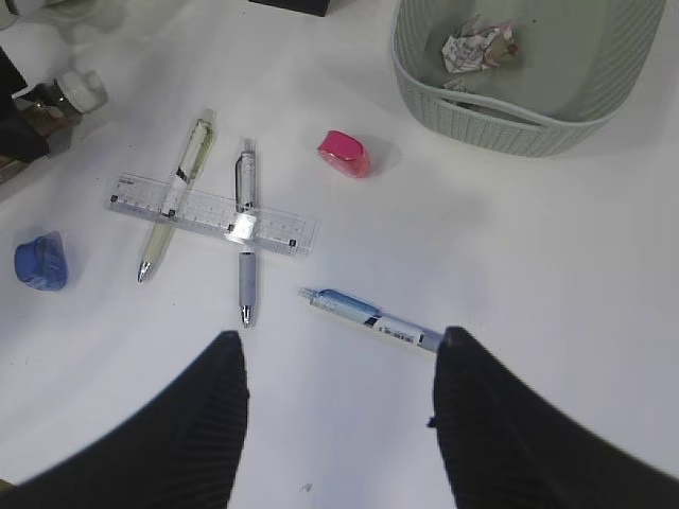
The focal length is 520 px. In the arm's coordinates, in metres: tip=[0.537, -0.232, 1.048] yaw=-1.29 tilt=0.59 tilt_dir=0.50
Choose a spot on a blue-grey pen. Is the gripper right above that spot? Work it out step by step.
Blue-grey pen: pixel (331, 301)
Where the gripper would land: (381, 320)
Offset right in the picture ~ -0.036 m
Offset up in the picture ~ 0.013 m
Picture right, in the arm's axes = (cos(yaw), sin(yaw)) = (cos(-1.29), sin(-1.29)) = (0.277, -0.961)
Picture up, in the arm's axes = (-sin(yaw), cos(yaw)) = (0.961, 0.277)
Move = offset right * picture right + offset up * picture up = -0.036 * (0.277, -0.961) + 0.013 * (0.961, 0.277) = (0.003, 0.038) m
New position = tip + move = (0.537, -0.232) + (0.003, 0.038) = (0.540, -0.194) m
Length of the move = sqrt(0.003**2 + 0.038**2) = 0.038 m
Lined up (within 0.02 m)? 0.038 >= 0.02, so no
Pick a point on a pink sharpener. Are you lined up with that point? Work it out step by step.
Pink sharpener: pixel (345, 153)
Where the gripper would land: (381, 320)
Offset right in the picture ~ -0.022 m
Offset up in the picture ~ 0.120 m
Picture right, in the arm's axes = (cos(yaw), sin(yaw)) = (cos(-1.29), sin(-1.29)) = (0.277, -0.961)
Picture up, in the arm's axes = (-sin(yaw), cos(yaw)) = (0.961, 0.277)
Move = offset right * picture right + offset up * picture up = -0.022 * (0.277, -0.961) + 0.120 * (0.961, 0.277) = (0.109, 0.054) m
New position = tip + move = (0.537, -0.232) + (0.109, 0.054) = (0.646, -0.178) m
Length of the move = sqrt(0.109**2 + 0.054**2) = 0.122 m
Lined up (within 0.02 m)? 0.122 >= 0.02, so no
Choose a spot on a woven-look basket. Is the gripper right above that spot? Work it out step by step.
Woven-look basket: pixel (588, 42)
Where the gripper would land: (381, 320)
Offset right in the picture ~ 0.164 m
Offset up in the picture ~ 0.210 m
Picture right, in the arm's axes = (cos(yaw), sin(yaw)) = (cos(-1.29), sin(-1.29)) = (0.277, -0.961)
Picture up, in the arm's axes = (-sin(yaw), cos(yaw)) = (0.961, 0.277)
Move = offset right * picture right + offset up * picture up = 0.164 * (0.277, -0.961) + 0.210 * (0.961, 0.277) = (0.247, -0.099) m
New position = tip + move = (0.537, -0.232) + (0.247, -0.099) = (0.784, -0.331) m
Length of the move = sqrt(0.247**2 + (-0.099)**2) = 0.266 m
Lined up (within 0.02 m)? 0.266 >= 0.02, so no
